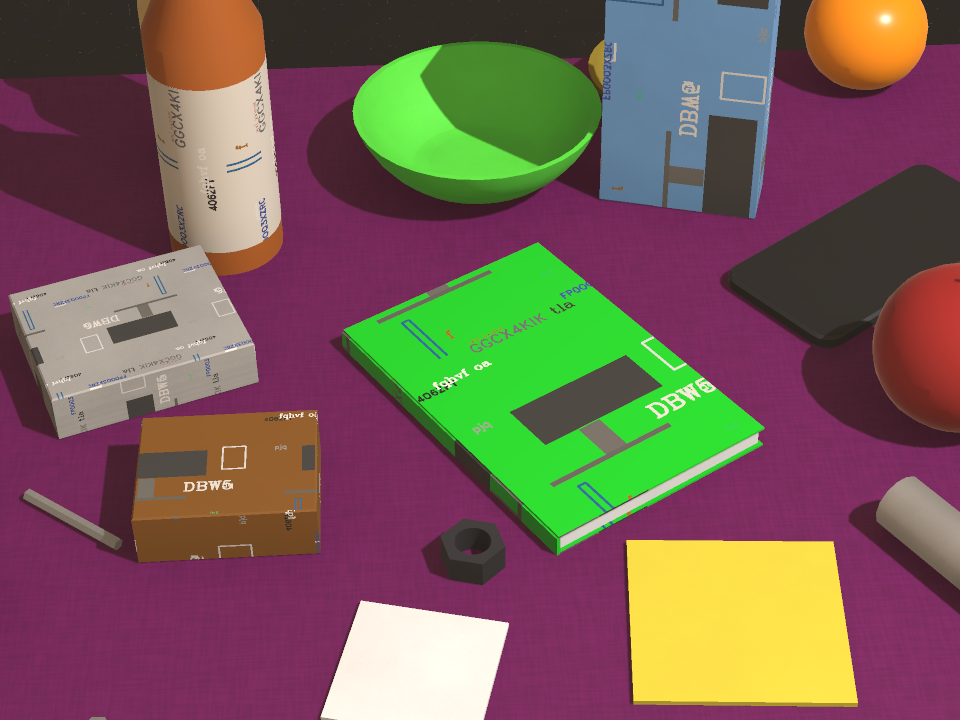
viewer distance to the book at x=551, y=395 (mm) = 960
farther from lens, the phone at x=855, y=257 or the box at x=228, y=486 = phone
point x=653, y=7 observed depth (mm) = 1013
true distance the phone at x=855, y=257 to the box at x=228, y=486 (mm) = 361
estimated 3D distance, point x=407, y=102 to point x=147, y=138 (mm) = 152
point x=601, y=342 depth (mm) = 989
